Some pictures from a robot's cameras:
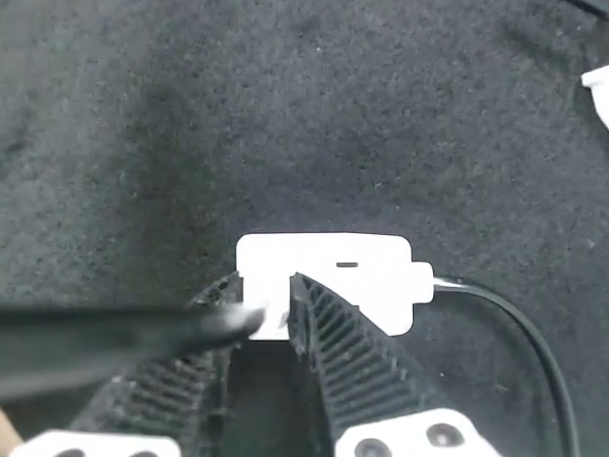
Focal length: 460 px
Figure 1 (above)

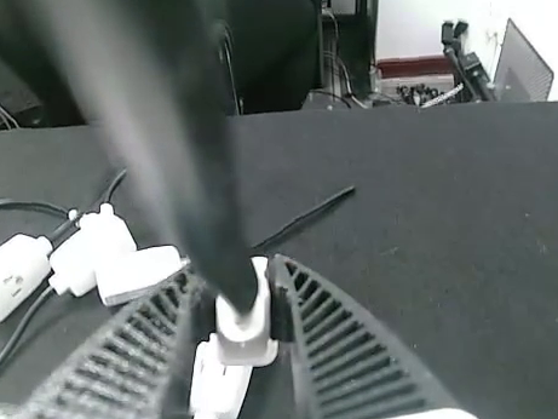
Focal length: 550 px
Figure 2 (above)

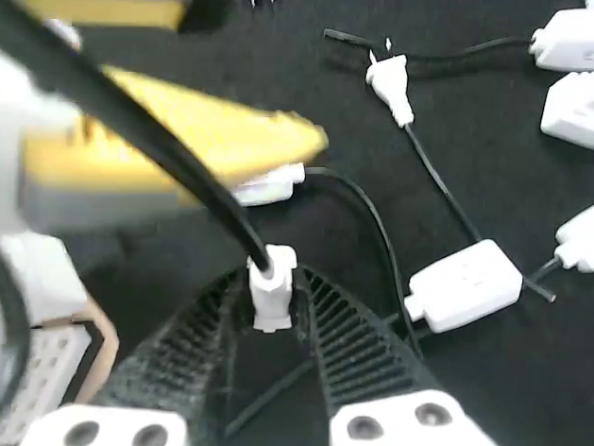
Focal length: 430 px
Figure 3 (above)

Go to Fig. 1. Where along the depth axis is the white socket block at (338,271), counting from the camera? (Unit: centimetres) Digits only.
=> 13.0
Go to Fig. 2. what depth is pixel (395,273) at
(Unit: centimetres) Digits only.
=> 31.8
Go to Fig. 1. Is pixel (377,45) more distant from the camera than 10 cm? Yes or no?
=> yes
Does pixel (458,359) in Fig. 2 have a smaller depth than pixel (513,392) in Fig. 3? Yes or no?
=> no
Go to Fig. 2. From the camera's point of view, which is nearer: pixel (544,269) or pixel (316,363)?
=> pixel (316,363)
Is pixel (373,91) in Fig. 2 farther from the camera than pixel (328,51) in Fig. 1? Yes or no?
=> yes
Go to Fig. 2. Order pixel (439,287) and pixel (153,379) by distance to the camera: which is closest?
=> pixel (153,379)
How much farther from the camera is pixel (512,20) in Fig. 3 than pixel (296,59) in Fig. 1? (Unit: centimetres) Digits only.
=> 14.5
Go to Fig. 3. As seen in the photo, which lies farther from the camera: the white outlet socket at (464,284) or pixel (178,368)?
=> white outlet socket at (464,284)
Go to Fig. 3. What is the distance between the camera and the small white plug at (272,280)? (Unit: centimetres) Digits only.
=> 12.1
